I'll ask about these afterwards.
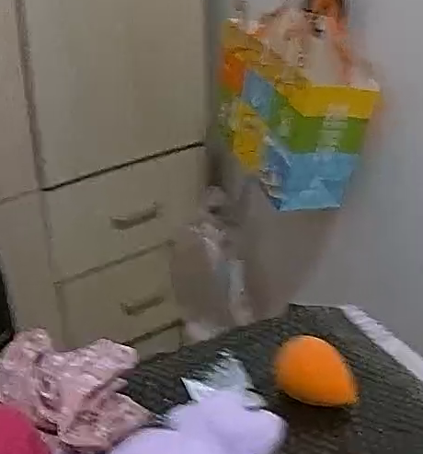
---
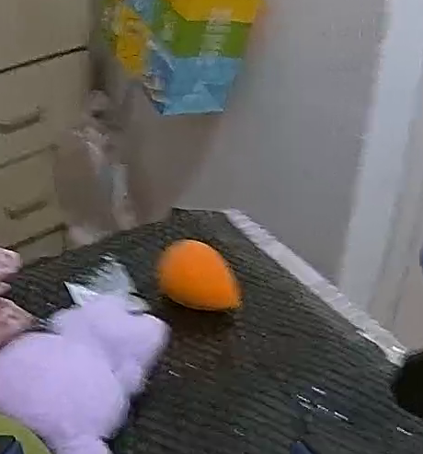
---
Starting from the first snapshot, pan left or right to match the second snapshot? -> Right.
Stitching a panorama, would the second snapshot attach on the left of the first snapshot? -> No.
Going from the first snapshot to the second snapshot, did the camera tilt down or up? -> Down.
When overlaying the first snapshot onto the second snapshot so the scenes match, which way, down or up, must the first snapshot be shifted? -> Up.
